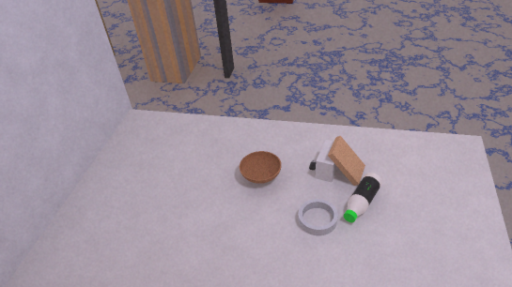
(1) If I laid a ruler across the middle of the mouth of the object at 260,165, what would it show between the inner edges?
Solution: About 0.11 m.
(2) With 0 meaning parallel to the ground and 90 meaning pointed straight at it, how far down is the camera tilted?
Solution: About 41 deg.
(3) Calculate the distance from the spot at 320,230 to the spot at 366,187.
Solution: About 0.16 m.
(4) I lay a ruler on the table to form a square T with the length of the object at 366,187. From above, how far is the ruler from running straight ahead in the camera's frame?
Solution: About 56 deg.
